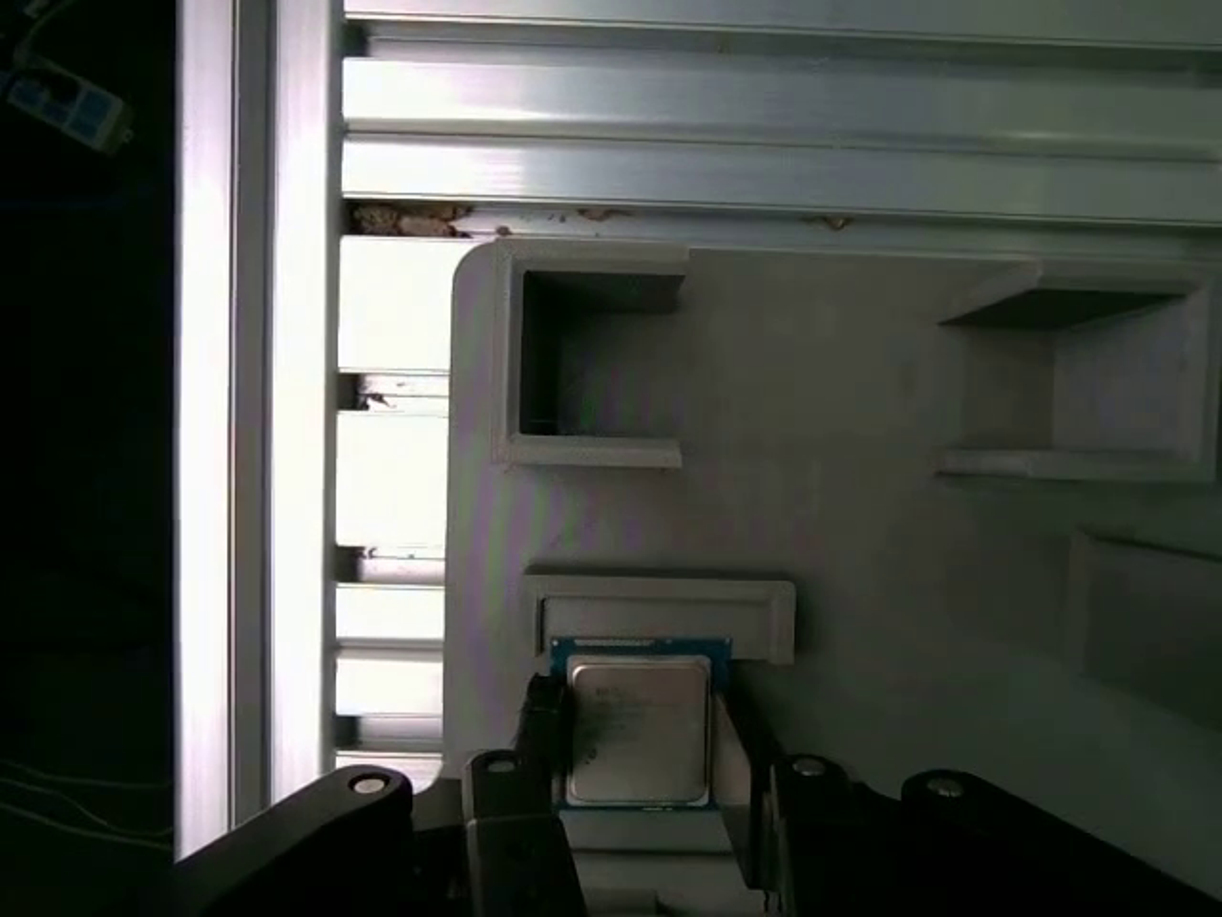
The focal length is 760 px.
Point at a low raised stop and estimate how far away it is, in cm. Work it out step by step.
Location: (659, 608)
Edges: (525, 615), (794, 621)
Size in the image = sqrt((794 - 525)^2 + (621 - 615)^2) = 269 px
Real size: about 5.6 cm
Depth = focal length * real size / size in the image = 760 * 5.6 / 269 = 15.8 cm
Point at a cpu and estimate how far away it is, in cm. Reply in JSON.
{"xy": [640, 734], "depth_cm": 15.5}
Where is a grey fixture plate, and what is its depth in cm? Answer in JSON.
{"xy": [860, 480], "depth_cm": 16.9}
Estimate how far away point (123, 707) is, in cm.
101.1
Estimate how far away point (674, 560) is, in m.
0.169
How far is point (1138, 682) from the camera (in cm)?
15.3
